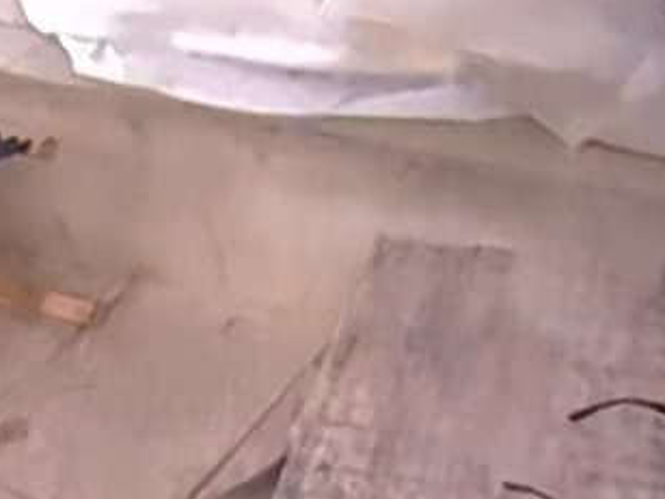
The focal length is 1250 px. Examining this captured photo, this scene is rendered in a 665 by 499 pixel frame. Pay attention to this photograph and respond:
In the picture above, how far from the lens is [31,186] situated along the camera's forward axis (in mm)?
1785

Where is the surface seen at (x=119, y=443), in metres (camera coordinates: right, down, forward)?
(-0.234, 0.214, 1.354)

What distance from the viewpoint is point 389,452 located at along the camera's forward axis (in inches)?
36.77

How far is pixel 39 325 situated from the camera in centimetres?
154.4

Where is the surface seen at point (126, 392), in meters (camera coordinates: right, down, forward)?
(-0.240, 0.166, 1.439)

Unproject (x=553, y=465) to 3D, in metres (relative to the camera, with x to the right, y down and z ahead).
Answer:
(0.159, 0.156, 0.899)

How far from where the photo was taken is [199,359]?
146.8 cm

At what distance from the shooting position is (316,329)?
144.1cm

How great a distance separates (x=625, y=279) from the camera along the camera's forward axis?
105.9 cm

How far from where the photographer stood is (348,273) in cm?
140.0

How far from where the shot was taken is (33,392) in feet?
4.72

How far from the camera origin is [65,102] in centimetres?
151.3
